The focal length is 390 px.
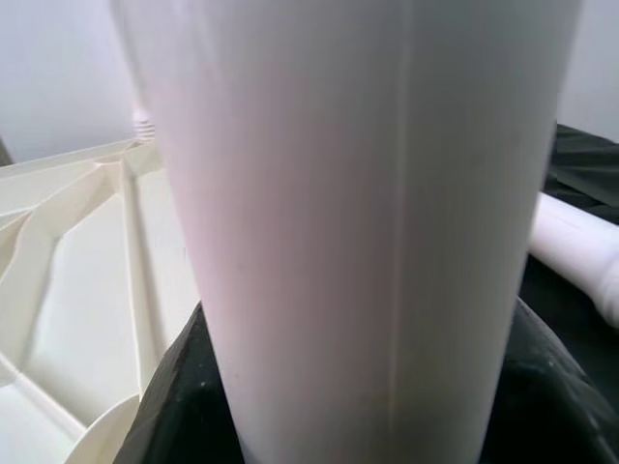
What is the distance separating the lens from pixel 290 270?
0.049 m

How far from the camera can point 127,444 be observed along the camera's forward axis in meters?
0.055

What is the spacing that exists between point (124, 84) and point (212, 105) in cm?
38.2

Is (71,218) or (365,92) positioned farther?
(71,218)

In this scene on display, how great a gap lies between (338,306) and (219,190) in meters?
0.021

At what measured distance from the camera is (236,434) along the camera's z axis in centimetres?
6.2

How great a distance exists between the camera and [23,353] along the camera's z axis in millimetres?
197

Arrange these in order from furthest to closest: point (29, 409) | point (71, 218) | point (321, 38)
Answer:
point (71, 218)
point (29, 409)
point (321, 38)

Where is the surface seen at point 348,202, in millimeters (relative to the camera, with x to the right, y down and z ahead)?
(4, -3, 45)

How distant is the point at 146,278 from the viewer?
0.241 metres

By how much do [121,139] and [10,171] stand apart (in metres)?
0.114

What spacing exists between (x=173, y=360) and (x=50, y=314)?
0.669 ft

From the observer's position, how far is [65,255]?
27.7 centimetres

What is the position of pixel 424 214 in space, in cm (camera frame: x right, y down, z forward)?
(1.4, -0.2, 4.6)

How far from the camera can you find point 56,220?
0.330m

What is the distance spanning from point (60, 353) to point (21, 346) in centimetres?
2.6

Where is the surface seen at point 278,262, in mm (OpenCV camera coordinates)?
(-4, 4, 49)

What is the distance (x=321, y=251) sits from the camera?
4.8cm

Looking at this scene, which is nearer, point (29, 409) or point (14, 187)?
point (29, 409)

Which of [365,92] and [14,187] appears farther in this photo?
[14,187]

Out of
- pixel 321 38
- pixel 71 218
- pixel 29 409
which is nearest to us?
pixel 321 38

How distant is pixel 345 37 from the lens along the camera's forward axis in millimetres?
38

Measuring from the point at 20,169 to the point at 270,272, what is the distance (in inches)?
17.34
